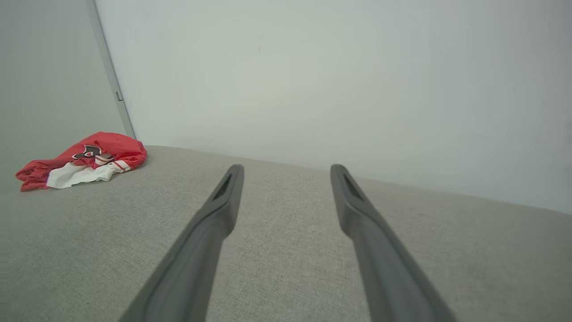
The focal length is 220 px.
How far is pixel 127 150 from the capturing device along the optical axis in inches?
18.44

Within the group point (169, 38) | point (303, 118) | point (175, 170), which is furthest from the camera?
point (169, 38)

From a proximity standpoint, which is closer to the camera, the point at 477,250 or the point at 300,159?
the point at 477,250

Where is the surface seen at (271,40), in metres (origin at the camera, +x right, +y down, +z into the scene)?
(-0.039, -0.312, 0.572)

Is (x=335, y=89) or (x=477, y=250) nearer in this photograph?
(x=477, y=250)

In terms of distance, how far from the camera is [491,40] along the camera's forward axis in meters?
0.417

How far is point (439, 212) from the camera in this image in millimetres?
333

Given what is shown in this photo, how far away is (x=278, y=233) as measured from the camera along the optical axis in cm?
28.8

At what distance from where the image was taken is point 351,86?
0.543 metres

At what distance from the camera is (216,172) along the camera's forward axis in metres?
0.451

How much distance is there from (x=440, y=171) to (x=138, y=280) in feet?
2.095

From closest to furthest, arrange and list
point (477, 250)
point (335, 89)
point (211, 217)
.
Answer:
point (211, 217)
point (477, 250)
point (335, 89)

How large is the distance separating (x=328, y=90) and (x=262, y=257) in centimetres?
45.0

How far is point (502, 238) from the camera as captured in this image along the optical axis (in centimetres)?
28.1

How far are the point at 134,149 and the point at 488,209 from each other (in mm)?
691

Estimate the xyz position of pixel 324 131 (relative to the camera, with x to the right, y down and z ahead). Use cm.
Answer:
(10.8, -7.6, 61.0)

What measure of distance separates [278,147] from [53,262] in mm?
531

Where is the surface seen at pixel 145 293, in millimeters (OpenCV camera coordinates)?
(-36, 35, 55)

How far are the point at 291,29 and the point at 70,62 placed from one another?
75.3 centimetres

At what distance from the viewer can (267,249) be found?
0.870 ft

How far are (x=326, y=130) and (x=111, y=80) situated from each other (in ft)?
2.785

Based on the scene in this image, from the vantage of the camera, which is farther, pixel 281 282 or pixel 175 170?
pixel 175 170

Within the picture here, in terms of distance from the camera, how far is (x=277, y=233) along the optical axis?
0.288 metres
